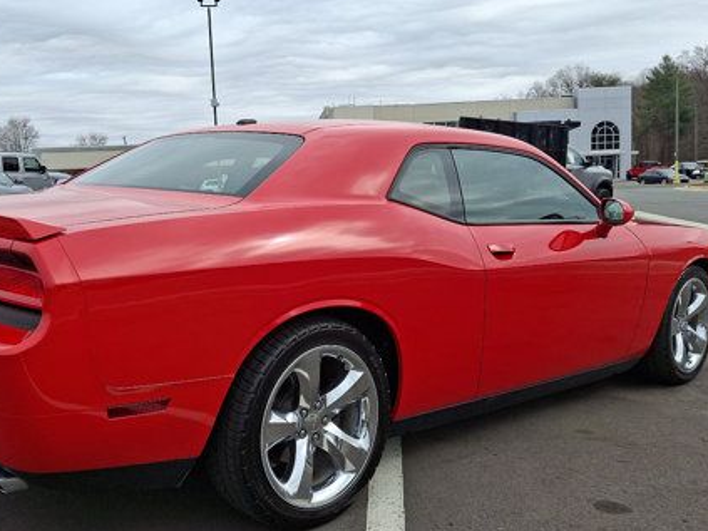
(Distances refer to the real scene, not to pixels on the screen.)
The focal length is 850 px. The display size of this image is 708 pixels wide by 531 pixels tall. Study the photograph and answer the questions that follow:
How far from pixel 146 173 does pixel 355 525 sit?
1.82m

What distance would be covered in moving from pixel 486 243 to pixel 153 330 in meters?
1.66

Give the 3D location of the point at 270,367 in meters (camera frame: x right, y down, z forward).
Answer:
(-0.29, 0.35, 2.90)

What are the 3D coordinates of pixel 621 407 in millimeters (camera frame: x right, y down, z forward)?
(1457, 777, 4741)

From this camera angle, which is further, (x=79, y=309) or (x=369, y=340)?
(x=369, y=340)

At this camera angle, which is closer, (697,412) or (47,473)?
(47,473)

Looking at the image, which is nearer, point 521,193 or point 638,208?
point 521,193

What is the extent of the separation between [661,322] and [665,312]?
6 centimetres

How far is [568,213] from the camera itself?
4.38m

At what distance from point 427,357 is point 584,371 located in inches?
51.2

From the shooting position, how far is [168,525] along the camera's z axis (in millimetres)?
3146

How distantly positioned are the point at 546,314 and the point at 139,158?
82.8 inches

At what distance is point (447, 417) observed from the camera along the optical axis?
3726 millimetres

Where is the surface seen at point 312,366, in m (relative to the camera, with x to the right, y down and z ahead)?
(-0.15, 0.36, 3.08)

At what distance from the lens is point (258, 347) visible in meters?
2.94

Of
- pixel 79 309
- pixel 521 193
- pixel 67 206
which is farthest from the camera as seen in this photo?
pixel 521 193

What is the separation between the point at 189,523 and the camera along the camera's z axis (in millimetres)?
3163

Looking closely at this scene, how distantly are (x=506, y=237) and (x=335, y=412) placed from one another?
121cm

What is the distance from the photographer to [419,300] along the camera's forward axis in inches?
134

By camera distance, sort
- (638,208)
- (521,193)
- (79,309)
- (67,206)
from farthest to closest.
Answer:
1. (638,208)
2. (521,193)
3. (67,206)
4. (79,309)

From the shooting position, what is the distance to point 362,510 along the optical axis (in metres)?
3.32

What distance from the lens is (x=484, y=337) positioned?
369cm

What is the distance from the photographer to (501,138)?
4.28 meters
